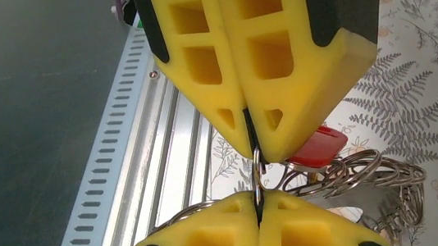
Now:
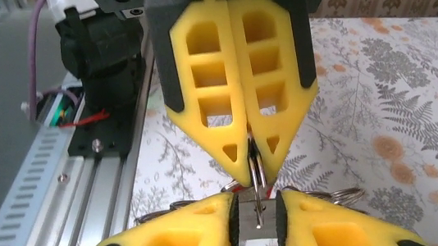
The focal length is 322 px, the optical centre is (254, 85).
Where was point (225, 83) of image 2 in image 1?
moved
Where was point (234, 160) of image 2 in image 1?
moved
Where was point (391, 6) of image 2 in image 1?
out of view
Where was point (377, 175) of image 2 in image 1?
out of view
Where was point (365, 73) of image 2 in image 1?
out of view
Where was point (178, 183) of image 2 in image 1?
hidden
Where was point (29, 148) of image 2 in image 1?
[123, 48]
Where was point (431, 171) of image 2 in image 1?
out of view
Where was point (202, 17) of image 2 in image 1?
moved
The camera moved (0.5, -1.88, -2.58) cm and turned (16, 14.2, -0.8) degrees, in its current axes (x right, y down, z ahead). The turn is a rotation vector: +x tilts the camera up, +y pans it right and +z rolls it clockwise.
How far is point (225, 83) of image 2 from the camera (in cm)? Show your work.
In image 1: it moved, so can't triangulate
Depth by eye ≈ 11.3 cm
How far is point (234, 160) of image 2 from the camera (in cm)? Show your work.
In image 1: it moved, so can't triangulate
Depth by eye ≈ 10.8 cm
